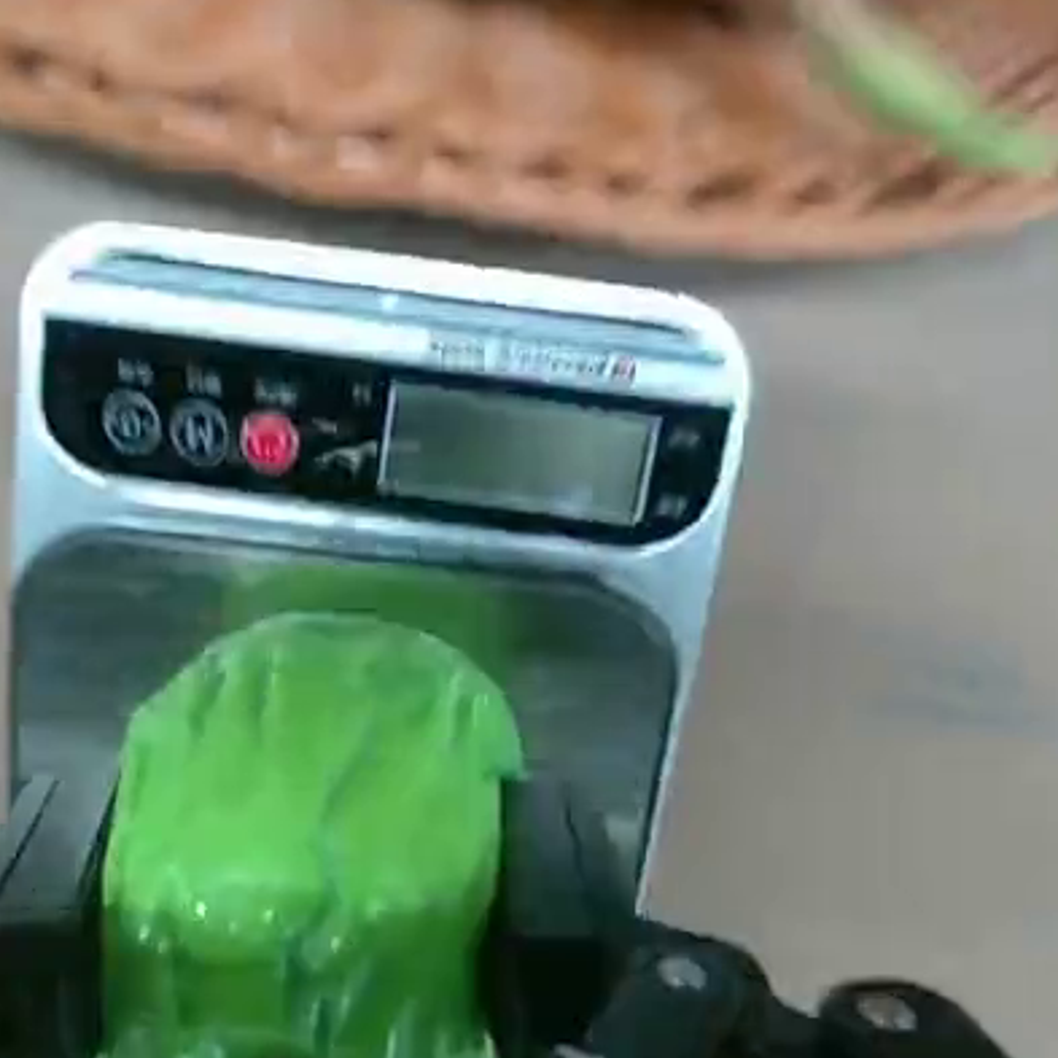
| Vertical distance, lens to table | 0.227 m |
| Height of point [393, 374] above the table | 0.019 m |
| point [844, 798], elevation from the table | 0.000 m |
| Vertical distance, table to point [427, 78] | 0.053 m |
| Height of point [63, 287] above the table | 0.018 m |
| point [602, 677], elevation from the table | 0.026 m |
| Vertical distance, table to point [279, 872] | 0.132 m |
